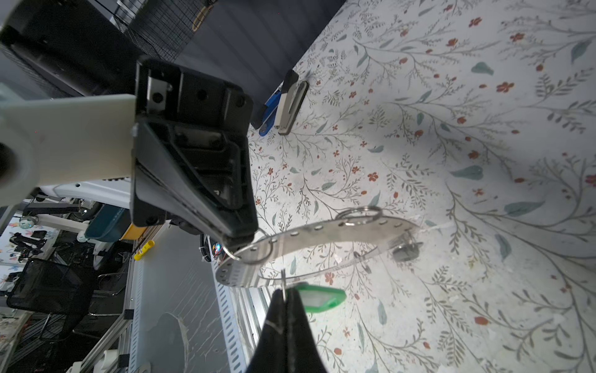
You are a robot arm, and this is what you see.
Of the surface at (398, 198) and the bright-green translucent key tag at (322, 297), the lower depth value goes to the bright-green translucent key tag at (322, 297).
Seen from the camera, the surface at (295, 59) lies at a depth of 0.697 m.
The surface at (282, 18) and the surface at (42, 308) differ in depth, and the closer of them is the surface at (282, 18).
The image puts the surface at (39, 296) at a depth of 2.105 m.
The distance from the camera to the surface at (520, 301) is 0.205 m.
The range from the camera to the surface at (525, 264) is 0.212 m.
Measured in 3D, the distance from the bright-green translucent key tag at (322, 297) to the surface at (295, 59) is 0.731 m.
